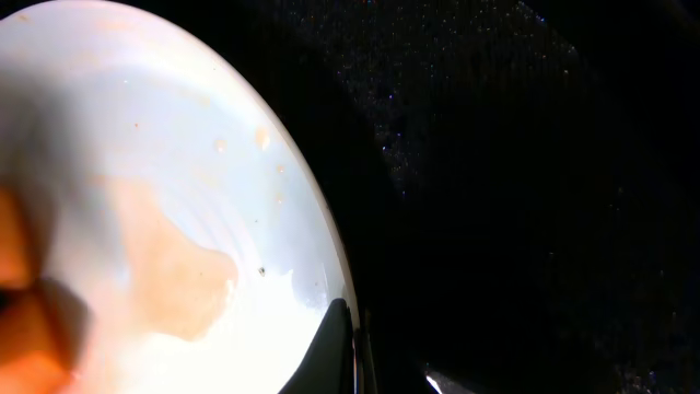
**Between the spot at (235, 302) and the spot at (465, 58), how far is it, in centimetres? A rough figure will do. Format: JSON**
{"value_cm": 9}

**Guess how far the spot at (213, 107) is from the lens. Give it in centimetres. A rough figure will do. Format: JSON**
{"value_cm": 11}

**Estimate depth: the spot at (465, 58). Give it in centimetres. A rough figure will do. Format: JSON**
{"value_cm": 9}

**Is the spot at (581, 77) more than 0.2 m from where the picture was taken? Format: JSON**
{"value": false}

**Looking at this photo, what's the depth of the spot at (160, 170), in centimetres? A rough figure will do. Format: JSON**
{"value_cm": 11}

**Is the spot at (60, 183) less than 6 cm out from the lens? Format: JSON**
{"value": false}

